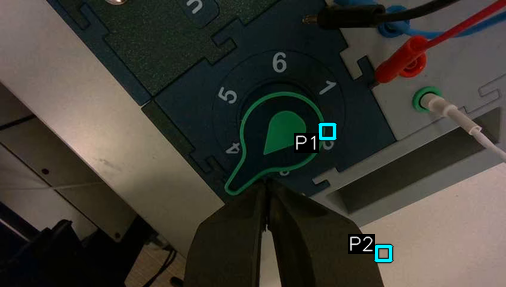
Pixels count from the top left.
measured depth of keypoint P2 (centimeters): 29.5
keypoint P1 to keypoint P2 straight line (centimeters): 23.2
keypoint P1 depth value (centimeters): 14.3
